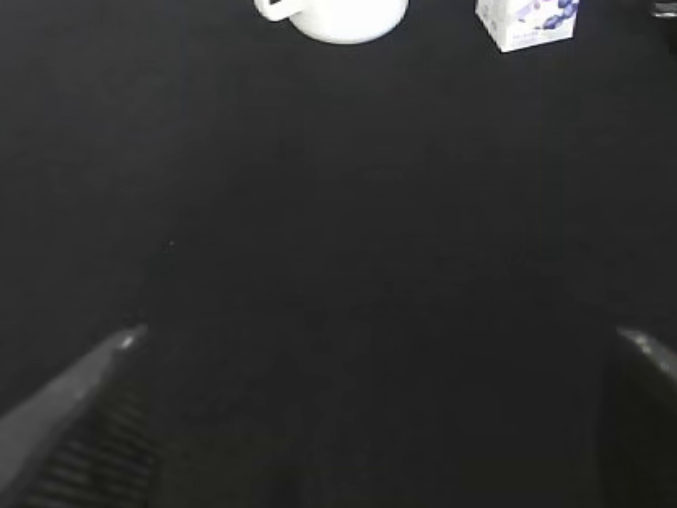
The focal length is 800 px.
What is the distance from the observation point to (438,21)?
1.774 ft

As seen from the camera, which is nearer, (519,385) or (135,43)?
(519,385)

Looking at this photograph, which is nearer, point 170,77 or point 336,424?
point 336,424

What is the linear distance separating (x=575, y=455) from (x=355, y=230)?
6.12 inches

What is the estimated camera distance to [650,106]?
1.585 feet

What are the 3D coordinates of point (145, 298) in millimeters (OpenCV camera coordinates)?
(-96, 22, 408)

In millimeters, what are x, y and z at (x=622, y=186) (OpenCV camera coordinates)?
(159, -38, 444)

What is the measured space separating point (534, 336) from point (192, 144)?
0.23 meters

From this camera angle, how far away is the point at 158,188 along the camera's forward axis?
0.45 meters

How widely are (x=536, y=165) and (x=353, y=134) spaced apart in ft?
0.36

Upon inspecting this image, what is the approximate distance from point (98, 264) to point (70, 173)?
2.84 inches

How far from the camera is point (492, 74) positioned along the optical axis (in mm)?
506

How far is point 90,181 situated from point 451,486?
25.8cm

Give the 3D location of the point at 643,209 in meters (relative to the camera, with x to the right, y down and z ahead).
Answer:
(0.166, -0.024, 0.433)

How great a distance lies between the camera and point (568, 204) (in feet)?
1.44

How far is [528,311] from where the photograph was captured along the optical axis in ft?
1.30

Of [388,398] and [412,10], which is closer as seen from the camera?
[388,398]

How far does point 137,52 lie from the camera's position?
20.78 inches

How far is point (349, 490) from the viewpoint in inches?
13.61

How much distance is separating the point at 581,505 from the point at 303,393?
0.13m

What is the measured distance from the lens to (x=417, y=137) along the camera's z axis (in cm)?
47.2
